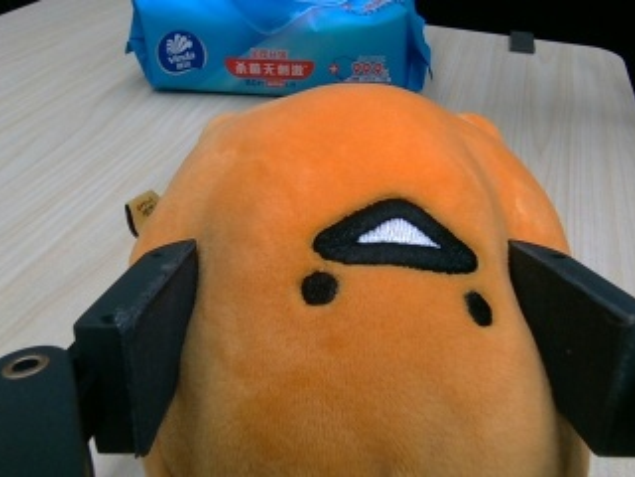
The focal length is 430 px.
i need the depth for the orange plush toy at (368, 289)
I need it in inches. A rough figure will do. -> 3
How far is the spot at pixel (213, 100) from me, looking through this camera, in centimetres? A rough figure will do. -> 31
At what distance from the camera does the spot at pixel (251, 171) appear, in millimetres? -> 86
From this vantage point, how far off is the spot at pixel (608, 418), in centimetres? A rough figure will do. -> 7
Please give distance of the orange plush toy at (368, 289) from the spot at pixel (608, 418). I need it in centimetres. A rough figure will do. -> 4
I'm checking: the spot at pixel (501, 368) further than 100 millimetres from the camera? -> No.
